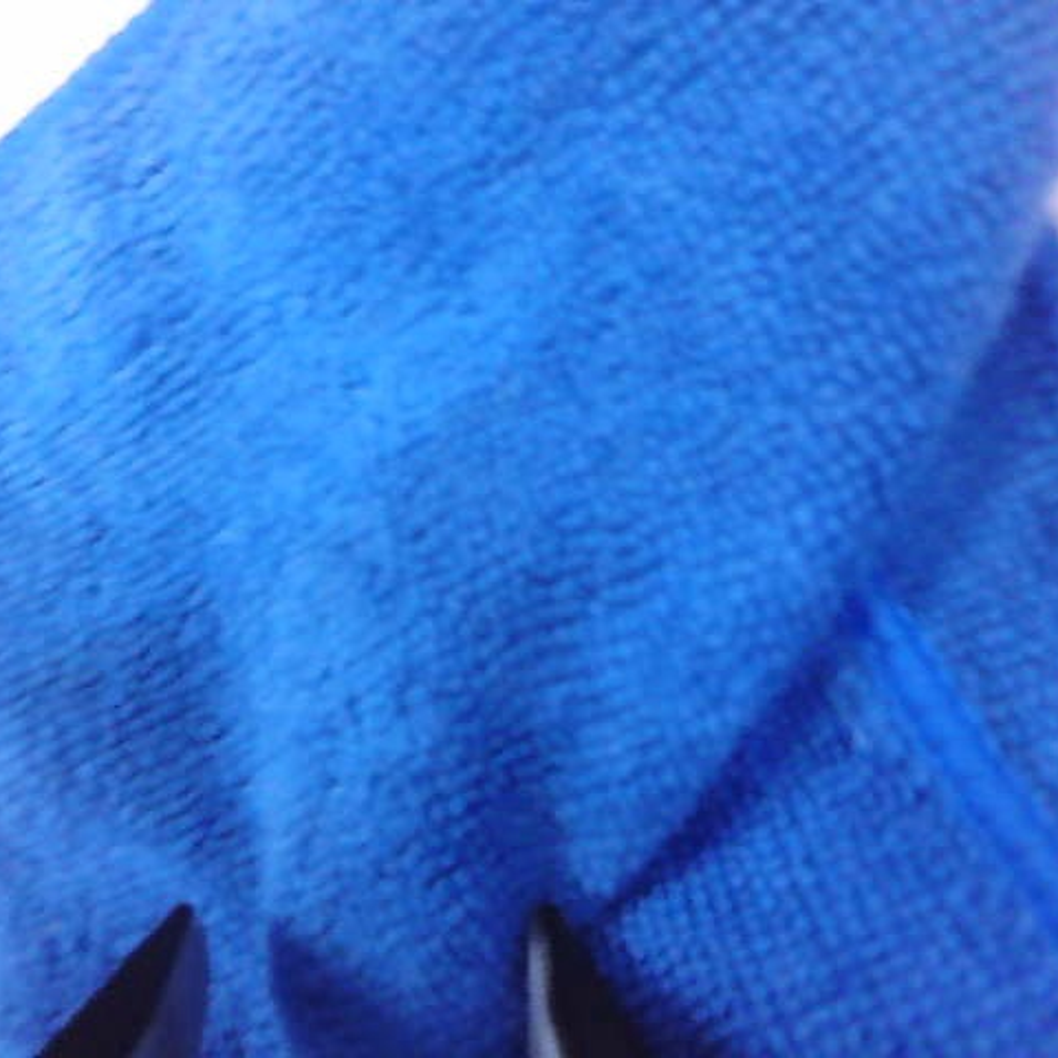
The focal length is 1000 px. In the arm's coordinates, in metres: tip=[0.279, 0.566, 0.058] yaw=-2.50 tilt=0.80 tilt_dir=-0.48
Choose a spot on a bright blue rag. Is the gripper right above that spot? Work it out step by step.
Bright blue rag: pixel (446, 468)
Where the gripper would land: (375, 913)
Gap right in the image ≈ 0.009 m
Gap up in the image ≈ 0.042 m
Image right, in the arm's axes = (cos(yaw), sin(yaw)) = (cos(-2.50), sin(-2.50)) = (-0.801, -0.598)
Image up, in the arm's axes = (-sin(yaw), cos(yaw)) = (0.598, -0.801)
Move = gap right × image right + gap up × image up = 0.009 × (-0.801, -0.598) + 0.042 × (0.598, -0.801) = (0.018, -0.039) m
New position = tip + move = (0.279, 0.566) + (0.018, -0.039) = (0.297, 0.527) m
Length of the move = √(0.018² + (-0.039)²) = 0.043 m
Lined up (within 0.02 m)? 0.043 ≥ 0.02, so no
